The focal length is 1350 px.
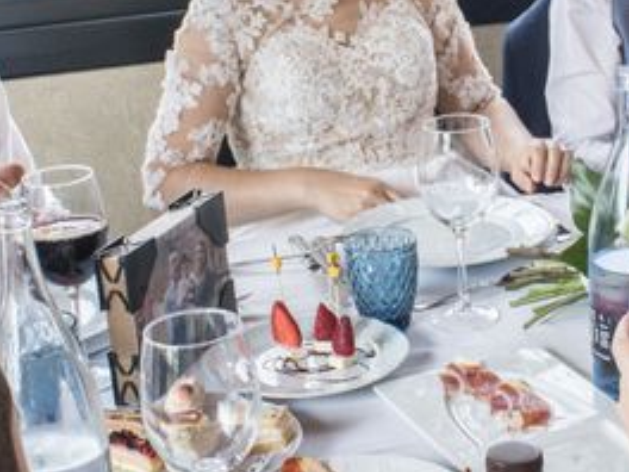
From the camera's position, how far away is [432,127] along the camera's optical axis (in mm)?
1744

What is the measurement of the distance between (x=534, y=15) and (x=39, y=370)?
1.80 meters

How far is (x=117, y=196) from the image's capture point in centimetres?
354

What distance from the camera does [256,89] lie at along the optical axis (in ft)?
8.61

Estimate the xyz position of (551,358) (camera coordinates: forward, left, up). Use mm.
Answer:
(1502, -266, -138)

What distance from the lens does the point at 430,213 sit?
1.81m

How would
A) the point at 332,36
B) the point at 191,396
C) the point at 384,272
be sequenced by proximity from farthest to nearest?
the point at 332,36, the point at 384,272, the point at 191,396

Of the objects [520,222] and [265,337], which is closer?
[265,337]

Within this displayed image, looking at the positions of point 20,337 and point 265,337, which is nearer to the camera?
point 20,337

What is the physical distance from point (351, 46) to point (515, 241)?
2.98 ft

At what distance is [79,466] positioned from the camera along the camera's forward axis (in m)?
1.19

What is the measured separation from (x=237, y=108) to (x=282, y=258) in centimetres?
86

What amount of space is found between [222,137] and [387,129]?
1.12 feet

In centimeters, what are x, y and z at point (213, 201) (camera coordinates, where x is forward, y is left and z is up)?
(162, 12, 4)

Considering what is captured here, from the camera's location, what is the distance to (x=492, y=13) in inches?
149

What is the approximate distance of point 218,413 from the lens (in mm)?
1130

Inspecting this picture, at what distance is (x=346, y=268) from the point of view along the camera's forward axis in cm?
164

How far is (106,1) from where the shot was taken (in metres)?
3.50

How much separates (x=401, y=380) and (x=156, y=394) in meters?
0.43

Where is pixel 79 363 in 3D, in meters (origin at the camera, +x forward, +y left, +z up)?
(1.27, 0.21, -0.12)

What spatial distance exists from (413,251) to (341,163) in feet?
3.57

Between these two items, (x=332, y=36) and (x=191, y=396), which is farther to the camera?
(x=332, y=36)

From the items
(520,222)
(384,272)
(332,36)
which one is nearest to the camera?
(384,272)
